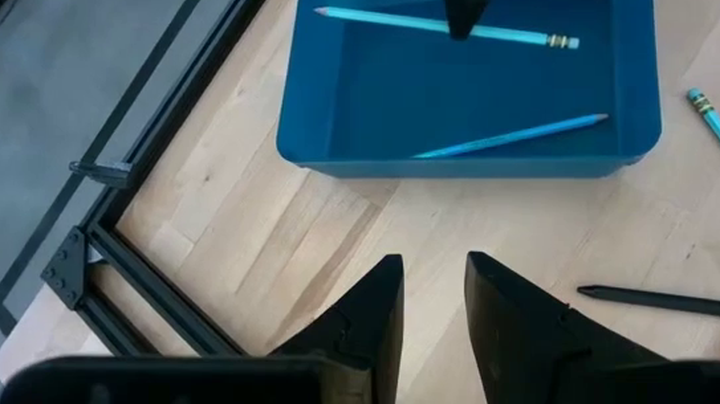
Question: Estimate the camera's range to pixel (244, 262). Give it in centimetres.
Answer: 39.4 cm

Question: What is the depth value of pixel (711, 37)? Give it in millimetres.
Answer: 297 mm

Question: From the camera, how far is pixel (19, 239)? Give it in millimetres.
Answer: 1819 mm

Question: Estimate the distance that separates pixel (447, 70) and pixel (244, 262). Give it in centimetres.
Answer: 24.8 cm

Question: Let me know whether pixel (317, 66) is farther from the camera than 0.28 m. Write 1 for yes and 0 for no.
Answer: 1

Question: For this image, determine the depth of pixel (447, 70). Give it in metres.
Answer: 0.366 m

